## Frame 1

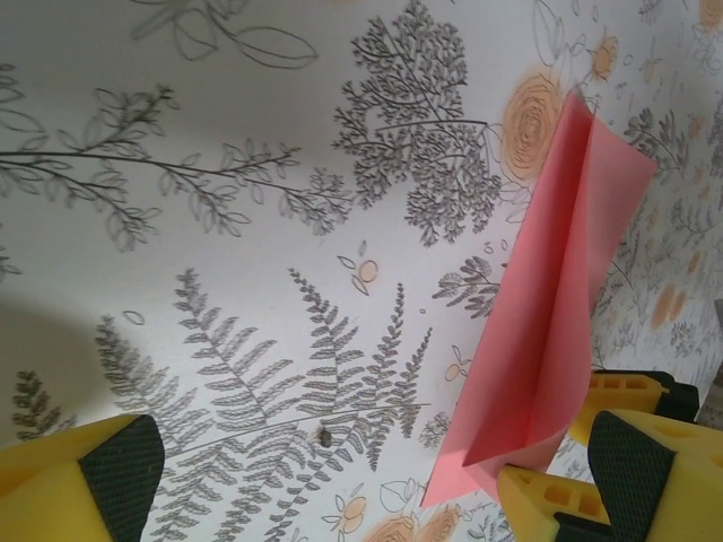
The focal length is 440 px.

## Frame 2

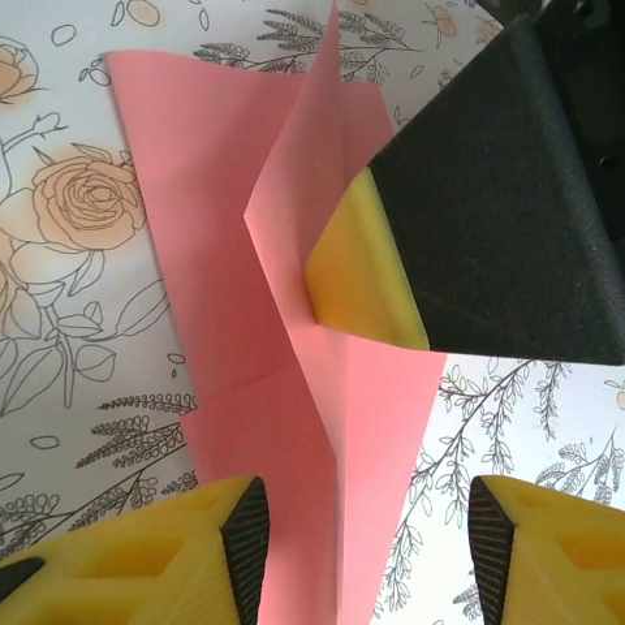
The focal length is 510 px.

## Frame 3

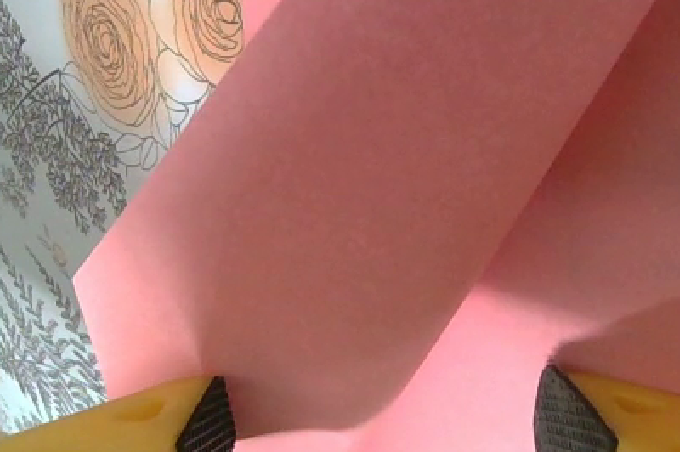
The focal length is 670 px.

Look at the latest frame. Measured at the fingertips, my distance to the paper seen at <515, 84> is 5.1 centimeters.
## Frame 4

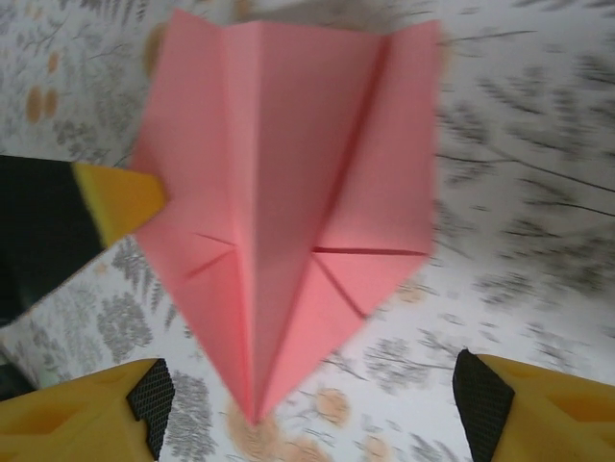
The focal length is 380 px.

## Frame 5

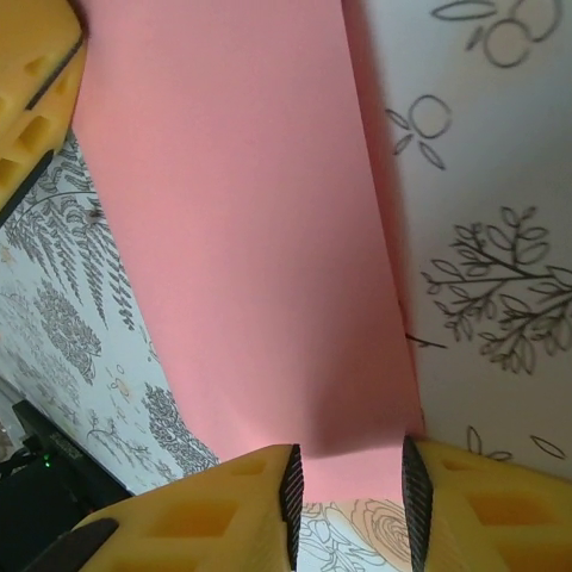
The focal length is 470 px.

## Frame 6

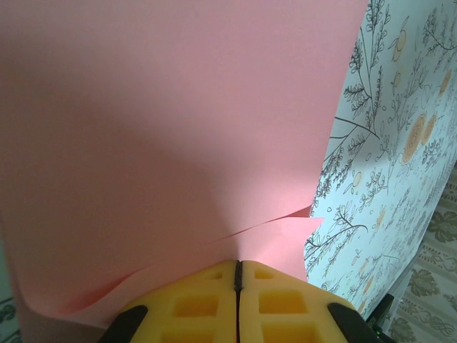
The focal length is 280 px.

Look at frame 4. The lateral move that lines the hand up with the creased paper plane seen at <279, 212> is 1.4 centimeters to the left.
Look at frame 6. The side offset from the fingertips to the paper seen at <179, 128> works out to 1.3 centimeters to the left.
